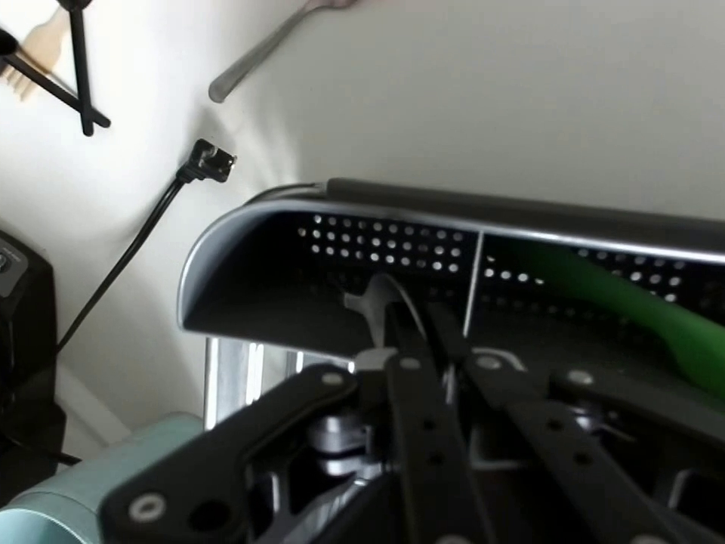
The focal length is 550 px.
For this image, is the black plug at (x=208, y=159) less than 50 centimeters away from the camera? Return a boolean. true
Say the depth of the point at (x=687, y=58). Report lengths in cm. about 29.1 centimeters
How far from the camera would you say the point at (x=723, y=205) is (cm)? about 29.9 centimeters
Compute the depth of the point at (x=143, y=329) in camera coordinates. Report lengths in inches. about 15.2 inches
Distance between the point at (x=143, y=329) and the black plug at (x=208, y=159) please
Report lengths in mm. about 141 millimeters
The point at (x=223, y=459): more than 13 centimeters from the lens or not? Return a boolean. false
